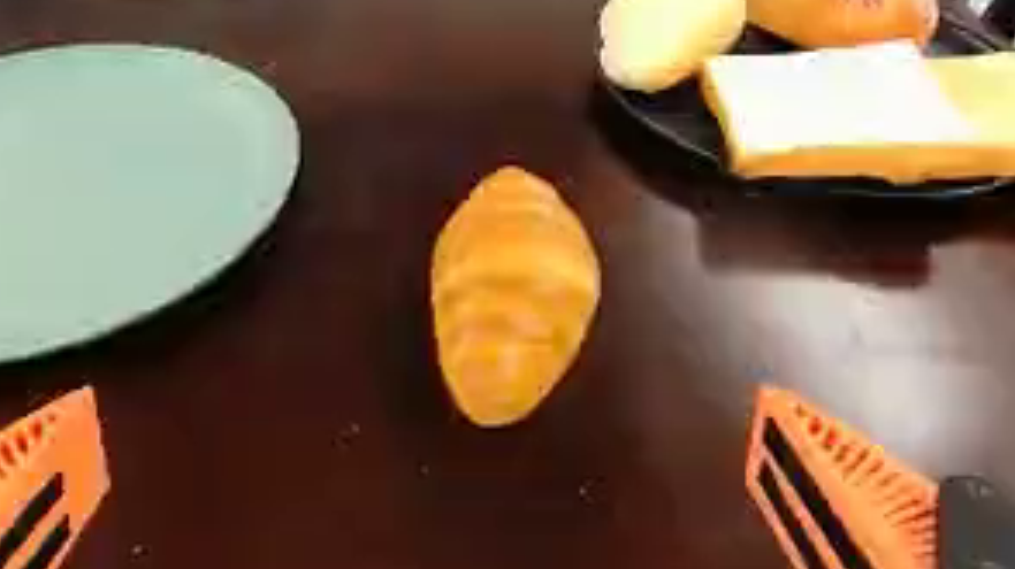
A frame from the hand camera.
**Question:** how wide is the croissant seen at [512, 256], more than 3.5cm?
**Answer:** Yes.

